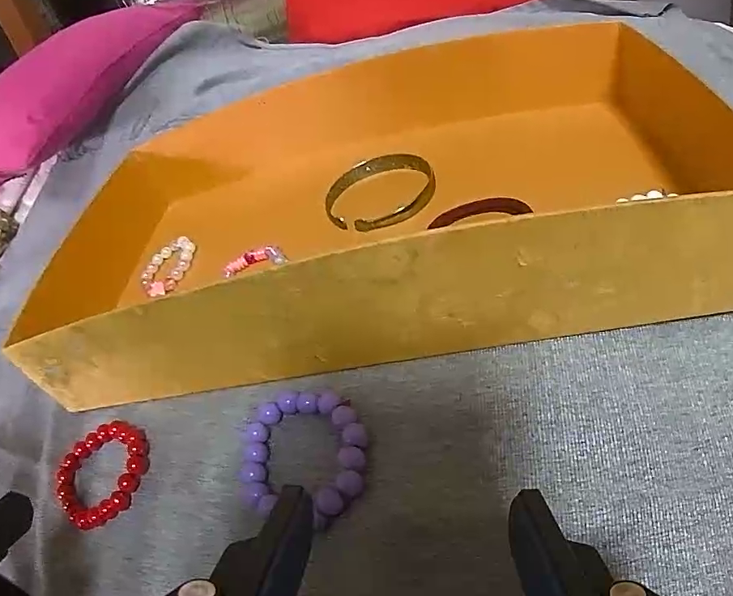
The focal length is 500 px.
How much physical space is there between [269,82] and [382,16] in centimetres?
24.1

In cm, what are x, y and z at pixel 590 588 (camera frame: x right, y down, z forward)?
(3.8, 4.9, 6.8)

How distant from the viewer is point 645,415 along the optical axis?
0.486ft

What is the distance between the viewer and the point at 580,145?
0.266 meters

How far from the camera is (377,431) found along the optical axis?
0.588ft

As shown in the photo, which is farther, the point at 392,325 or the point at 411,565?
the point at 392,325

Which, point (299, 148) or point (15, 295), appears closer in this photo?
point (299, 148)

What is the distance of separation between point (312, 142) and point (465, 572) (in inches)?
11.55

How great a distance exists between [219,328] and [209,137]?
0.690ft

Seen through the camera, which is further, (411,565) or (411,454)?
(411,454)

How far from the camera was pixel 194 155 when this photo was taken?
1.162 ft

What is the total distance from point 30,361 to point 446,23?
0.563 m

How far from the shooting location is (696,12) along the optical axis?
2.344 feet

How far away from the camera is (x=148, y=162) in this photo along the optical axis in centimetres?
35.7

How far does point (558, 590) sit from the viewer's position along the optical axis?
0.228 ft

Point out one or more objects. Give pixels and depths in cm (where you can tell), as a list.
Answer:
- purple bead bracelet [305, 460]
- red bead bracelet [101, 473]
- orange box [415, 315]: 17.7 cm
- gold bangle [380, 192]

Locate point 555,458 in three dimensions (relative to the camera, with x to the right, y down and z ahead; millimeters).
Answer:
(62, 52, 150)

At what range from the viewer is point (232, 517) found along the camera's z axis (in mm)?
173
